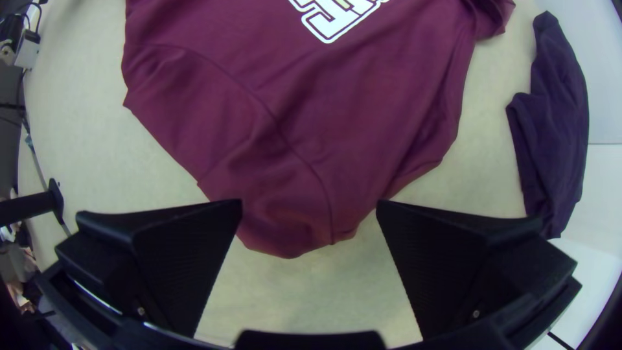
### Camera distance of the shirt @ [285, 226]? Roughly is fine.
around 5 in

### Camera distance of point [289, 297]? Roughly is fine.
around 6 in

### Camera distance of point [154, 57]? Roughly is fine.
around 5 in

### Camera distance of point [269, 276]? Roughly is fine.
around 6 in

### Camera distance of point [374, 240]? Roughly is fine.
around 6 in

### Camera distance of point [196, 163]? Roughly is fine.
around 5 in

